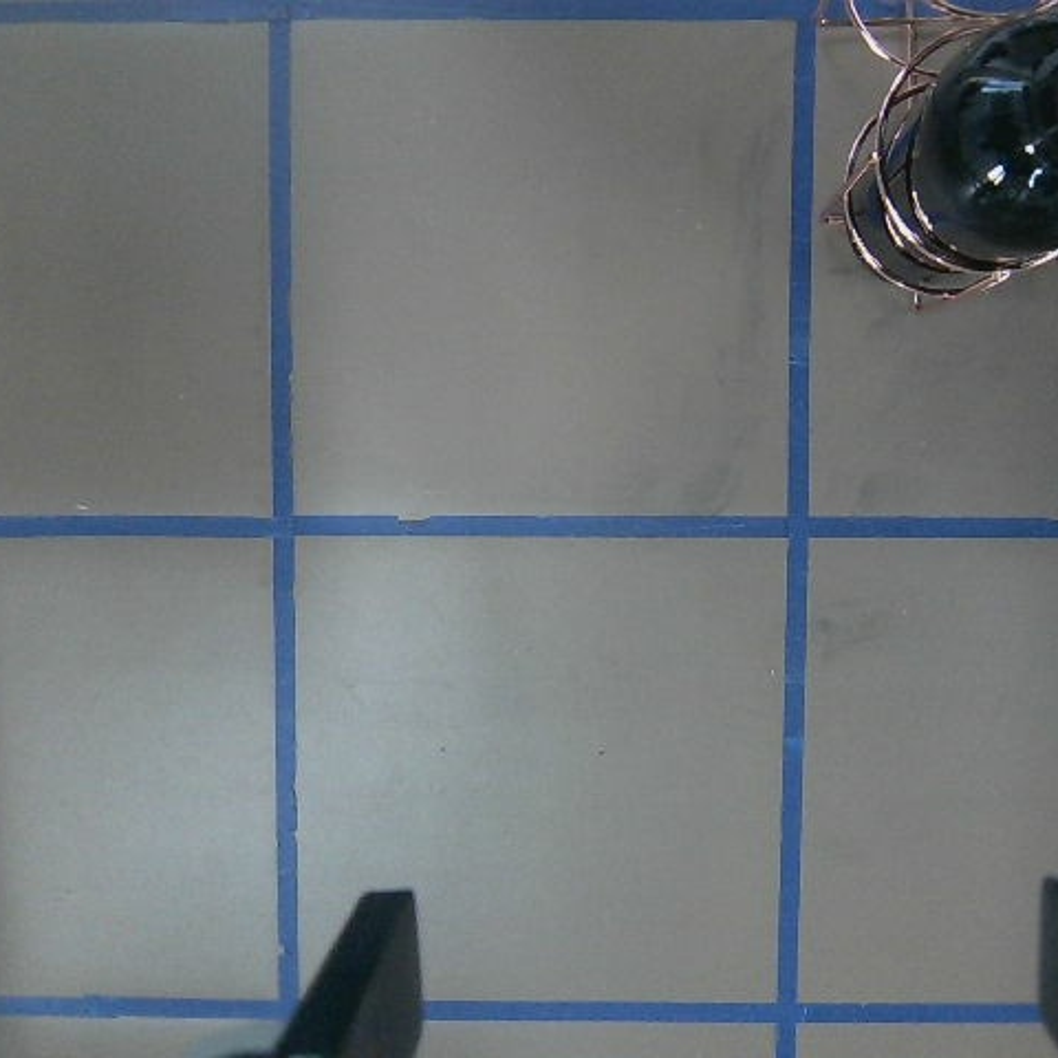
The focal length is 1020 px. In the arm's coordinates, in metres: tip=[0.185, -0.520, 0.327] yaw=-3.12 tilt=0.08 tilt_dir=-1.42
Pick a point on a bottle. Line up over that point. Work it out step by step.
Bottle: at (1017, 159)
Going straight down, the gripper lands at: (682, 641)
Offset right in the image: about 0.098 m
Offset up in the image: about 0.164 m
Image right, in the arm's axes = (cos(yaw), sin(yaw)) = (cos(-3.12), sin(-3.12)) = (-1.000, -0.022)
Image up, in the arm's axes = (-sin(yaw), cos(yaw)) = (0.022, -1.000)
Move = offset right * image right + offset up * image up = 0.098 * (-1.000, -0.022) + 0.164 * (0.022, -1.000) = (-0.094, -0.166) m
Target = tip + move = (0.185, -0.520) + (-0.094, -0.166) = (0.091, -0.686) m
Distance to move = sqrt((-0.094)^2 + (-0.166)^2) = 0.191 m
Lined up before the move (within 0.02 m)? 0.191 >= 0.02, so no
